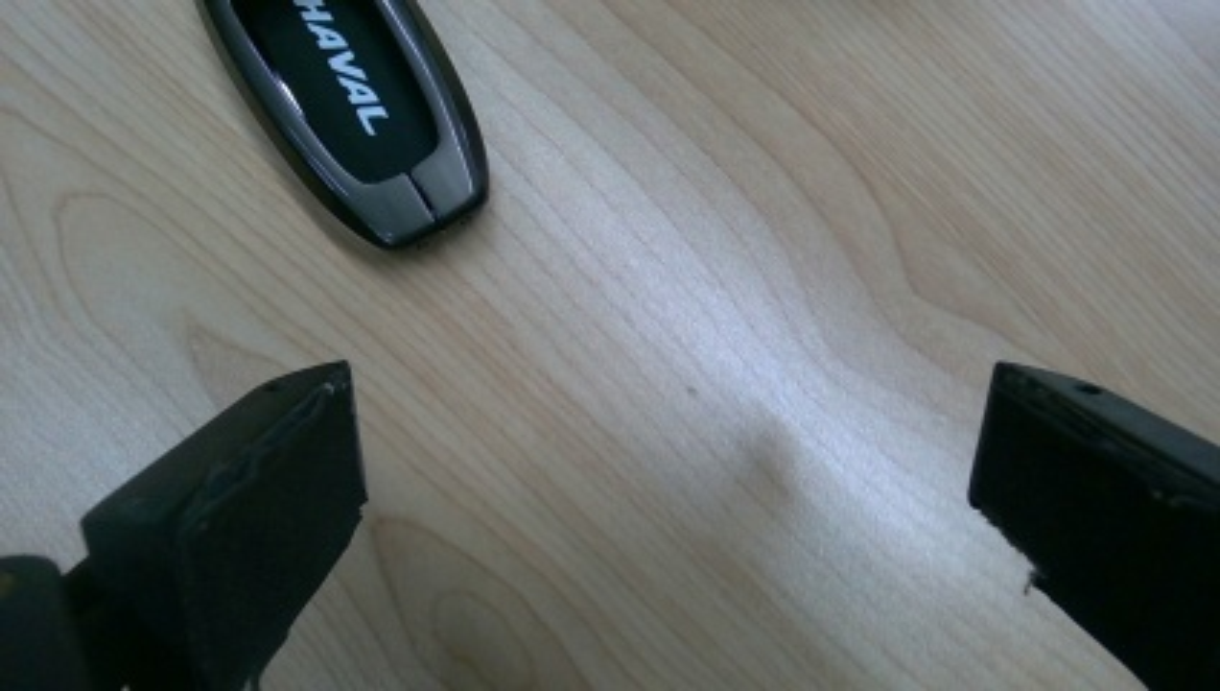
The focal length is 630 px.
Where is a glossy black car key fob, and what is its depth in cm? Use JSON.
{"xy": [340, 67], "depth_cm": 13.4}
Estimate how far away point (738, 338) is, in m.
0.139
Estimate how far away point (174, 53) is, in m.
0.144
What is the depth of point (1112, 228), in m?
0.149
